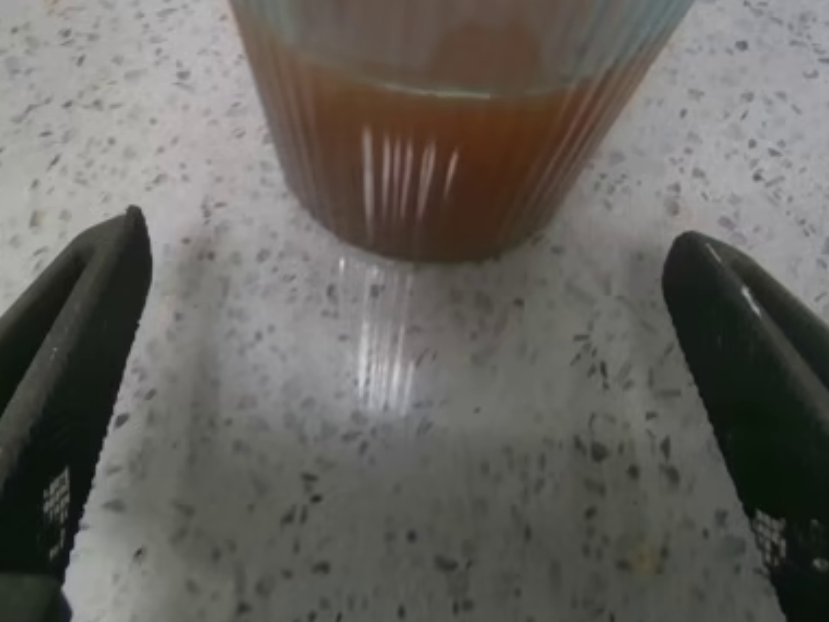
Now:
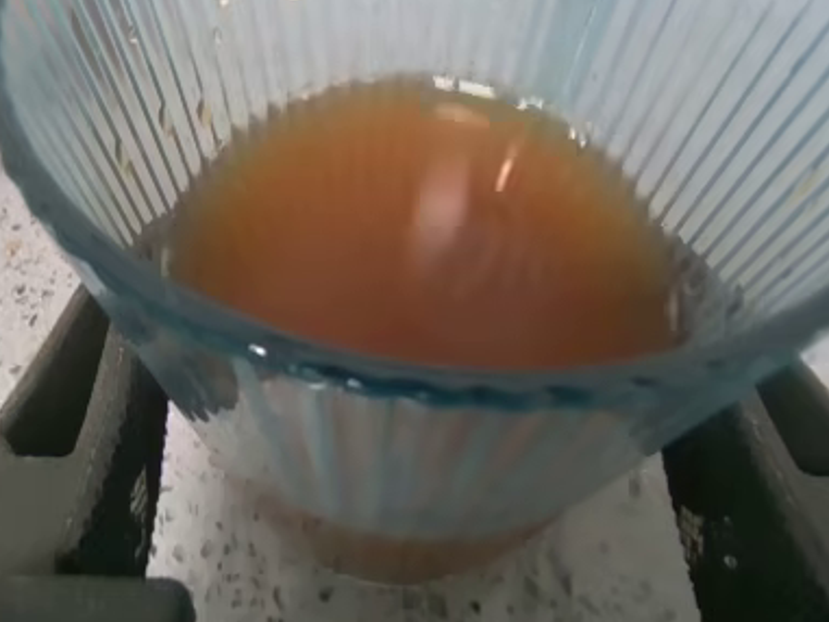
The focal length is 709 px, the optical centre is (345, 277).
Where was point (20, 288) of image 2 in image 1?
[65, 32]
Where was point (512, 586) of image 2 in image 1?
[553, 287]
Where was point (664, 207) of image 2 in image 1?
out of view
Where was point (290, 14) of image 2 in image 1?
out of view
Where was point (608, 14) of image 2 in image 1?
out of view
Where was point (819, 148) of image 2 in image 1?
out of view
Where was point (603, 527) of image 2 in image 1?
[641, 239]
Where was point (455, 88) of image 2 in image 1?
out of view
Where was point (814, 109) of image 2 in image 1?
out of view
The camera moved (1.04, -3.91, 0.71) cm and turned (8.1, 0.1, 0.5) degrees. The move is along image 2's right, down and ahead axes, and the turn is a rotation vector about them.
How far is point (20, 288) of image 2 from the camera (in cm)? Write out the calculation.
In image 1: (65, 32)
Lens distortion: small
Without the rotation = (65, 32) rotated by (-8.1, -0.1, -0.5) degrees = (72, 142)
Parallax in y = 142 - 288 = -146 px
Pixels from centre = 142 - 277 = -135 px
Depth = (focal length * move down - pixels from centre * move ahead) / parallax = (709 * (-3.91) - (-135) * 0.71) / (-146) = (-2772.19 - (-95.85)) / (-146) = -2676.34 / (-146) = 18.3 cm
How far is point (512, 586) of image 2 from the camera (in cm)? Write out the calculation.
In image 1: (553, 287)
Lens distortion: small
Without the rotation = (553, 287) rotated by (-8.1, -0.1, -0.5) degrees = (555, 386)
Parallax in y = 386 - 586 = -200 px
Pixels from centre = 386 - 277 = 109 px
Depth = (focal length * move down - pixels from centre * move ahead) / parallax = (709 * (-3.91) - 109 * 0.71) / (-200) = (-2772.19 - 77.39) / (-200) = -2849.58 / (-200) = 14.2 cm
